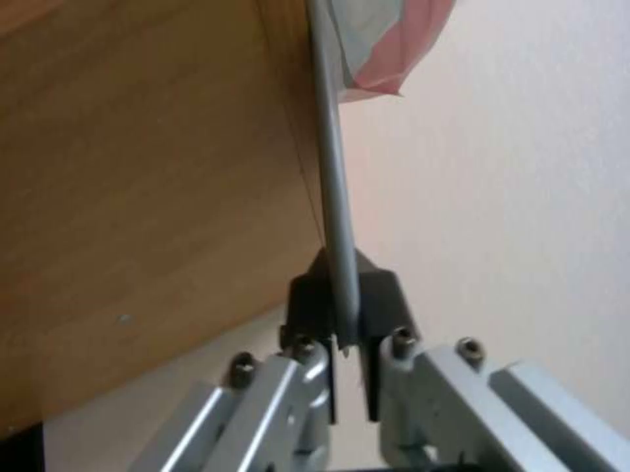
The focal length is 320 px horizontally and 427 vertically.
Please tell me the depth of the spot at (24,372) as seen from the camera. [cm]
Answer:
26.0 centimetres
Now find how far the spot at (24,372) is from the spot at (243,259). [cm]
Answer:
20.1 centimetres
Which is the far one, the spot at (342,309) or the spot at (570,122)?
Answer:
The spot at (570,122)
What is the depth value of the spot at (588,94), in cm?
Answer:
38.6 centimetres
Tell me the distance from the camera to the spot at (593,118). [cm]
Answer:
38.0 centimetres
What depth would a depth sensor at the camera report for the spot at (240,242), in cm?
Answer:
21.2 centimetres
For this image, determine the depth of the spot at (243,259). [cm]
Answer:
22.9 centimetres
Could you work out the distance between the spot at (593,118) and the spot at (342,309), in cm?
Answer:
43.8 centimetres
